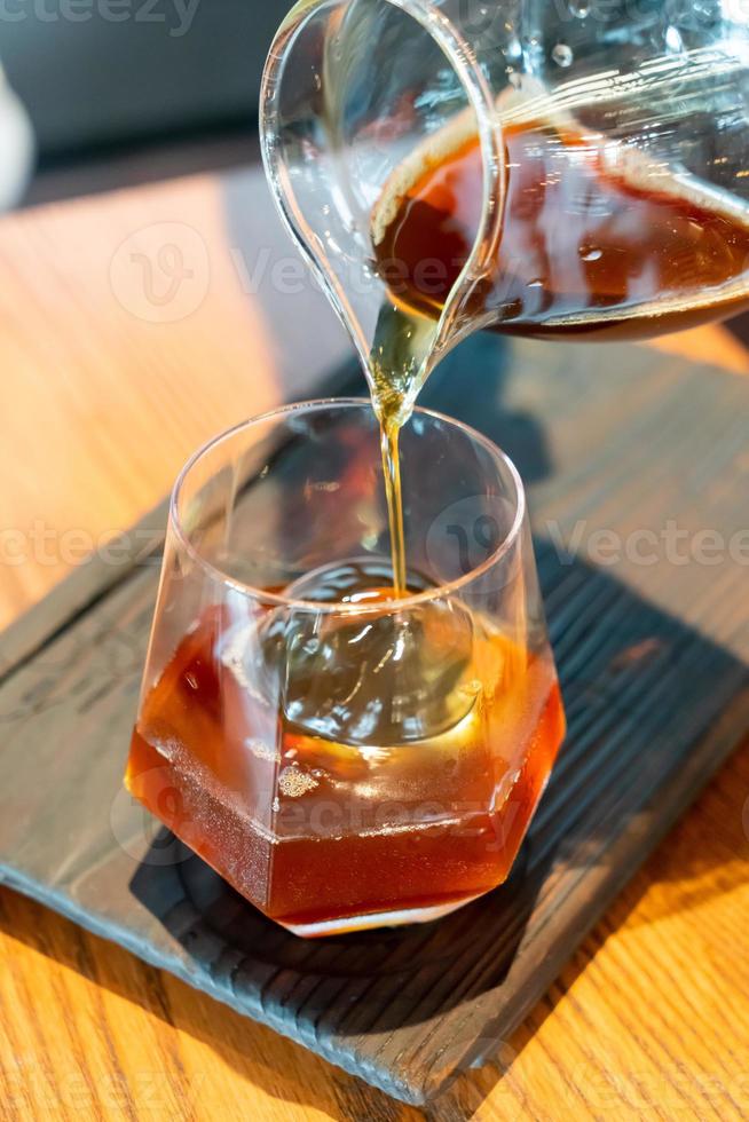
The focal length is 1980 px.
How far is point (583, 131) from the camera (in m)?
0.461
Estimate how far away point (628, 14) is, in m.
0.463
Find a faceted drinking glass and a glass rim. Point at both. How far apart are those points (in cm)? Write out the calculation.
Faceted drinking glass: pixel (346, 670), depth: about 43.9 cm
Glass rim: pixel (344, 607), depth: about 40.6 cm
Gap across the image: about 1.5 cm
Depth gap = 43.9 - 40.6 = 3.3 cm
Straight-line distance = sqrt(gap across the image^2 + depth gap^2) = sqrt(1.5^2 + 3.3^2) = 3.6 cm
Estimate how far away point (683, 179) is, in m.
0.462
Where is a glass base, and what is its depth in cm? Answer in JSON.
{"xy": [376, 919], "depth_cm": 44.8}
